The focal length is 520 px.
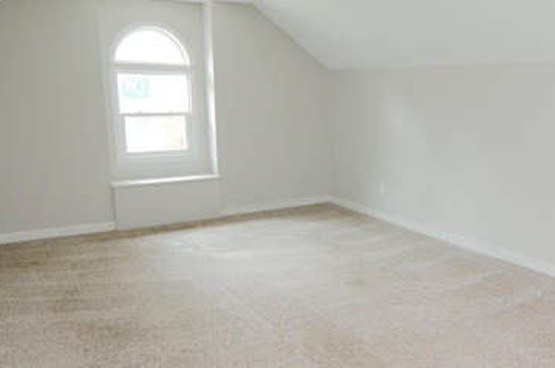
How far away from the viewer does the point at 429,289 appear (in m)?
3.81

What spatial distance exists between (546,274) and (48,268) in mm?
4124

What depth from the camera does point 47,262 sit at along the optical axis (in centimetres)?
472

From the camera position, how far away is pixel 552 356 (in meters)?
2.75

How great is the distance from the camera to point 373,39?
5.18 meters

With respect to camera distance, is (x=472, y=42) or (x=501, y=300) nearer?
(x=501, y=300)

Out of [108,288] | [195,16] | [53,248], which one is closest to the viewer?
[108,288]

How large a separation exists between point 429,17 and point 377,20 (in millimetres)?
626

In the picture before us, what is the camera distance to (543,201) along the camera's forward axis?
402cm

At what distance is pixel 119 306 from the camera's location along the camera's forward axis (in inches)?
148

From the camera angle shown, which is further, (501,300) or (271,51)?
(271,51)

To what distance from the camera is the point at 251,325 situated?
3366 mm

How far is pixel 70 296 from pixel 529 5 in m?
3.84

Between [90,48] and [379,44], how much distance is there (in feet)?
9.25

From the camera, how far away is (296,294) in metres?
3.84

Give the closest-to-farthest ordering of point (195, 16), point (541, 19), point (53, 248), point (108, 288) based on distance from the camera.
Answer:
point (541, 19), point (108, 288), point (53, 248), point (195, 16)

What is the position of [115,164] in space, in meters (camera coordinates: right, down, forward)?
(-1.75, -0.20, 6.00)

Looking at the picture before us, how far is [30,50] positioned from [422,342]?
4.38 m

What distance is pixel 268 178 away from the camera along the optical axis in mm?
6469

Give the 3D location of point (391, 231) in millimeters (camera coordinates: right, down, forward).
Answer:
(1231, 505, 5440)

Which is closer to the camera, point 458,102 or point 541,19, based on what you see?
point 541,19

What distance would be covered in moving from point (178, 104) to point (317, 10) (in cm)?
200

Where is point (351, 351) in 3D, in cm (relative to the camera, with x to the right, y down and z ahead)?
(43, 98, 295)
